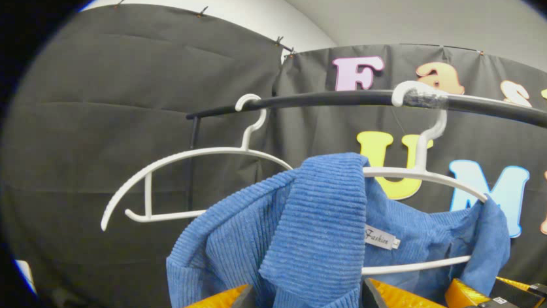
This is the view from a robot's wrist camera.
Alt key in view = No
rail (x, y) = (x=347, y=99)
